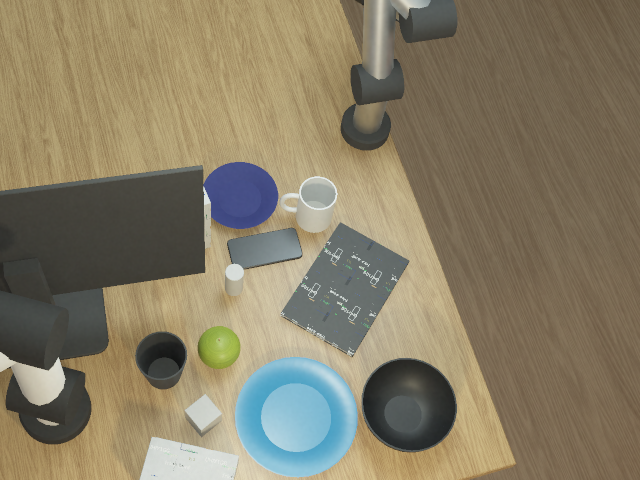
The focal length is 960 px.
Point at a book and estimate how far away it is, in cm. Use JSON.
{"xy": [345, 289], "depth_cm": 189.8}
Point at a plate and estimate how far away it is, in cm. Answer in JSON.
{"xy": [296, 417], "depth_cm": 178.2}
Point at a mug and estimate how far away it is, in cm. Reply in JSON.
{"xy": [314, 197], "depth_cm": 197.6}
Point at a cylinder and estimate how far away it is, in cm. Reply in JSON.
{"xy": [234, 279], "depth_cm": 181.3}
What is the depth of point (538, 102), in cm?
320.0
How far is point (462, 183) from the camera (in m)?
3.030
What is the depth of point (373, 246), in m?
1.946
